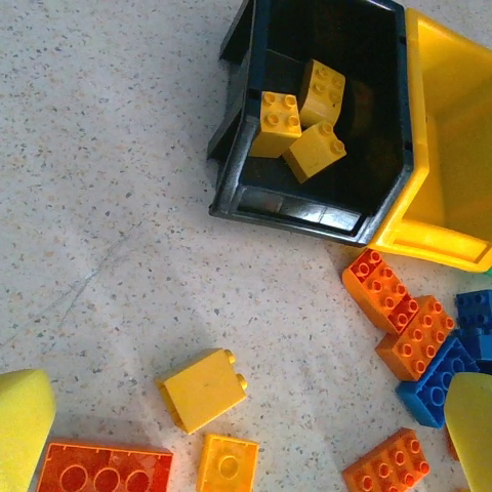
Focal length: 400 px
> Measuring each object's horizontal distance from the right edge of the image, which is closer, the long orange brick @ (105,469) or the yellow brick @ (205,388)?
The yellow brick.
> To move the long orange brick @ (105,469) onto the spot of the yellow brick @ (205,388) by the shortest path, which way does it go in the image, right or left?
Right.
